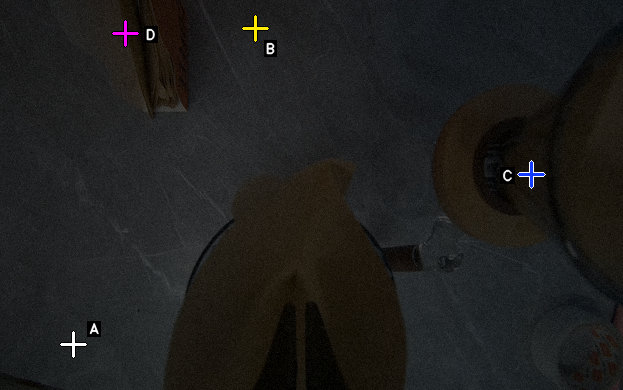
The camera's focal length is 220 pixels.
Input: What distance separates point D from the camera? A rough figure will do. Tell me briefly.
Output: Looks like 181mm.
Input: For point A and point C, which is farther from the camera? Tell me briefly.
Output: Point A is deeper.
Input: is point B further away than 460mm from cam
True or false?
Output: false
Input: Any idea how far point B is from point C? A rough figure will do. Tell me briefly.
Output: 277mm
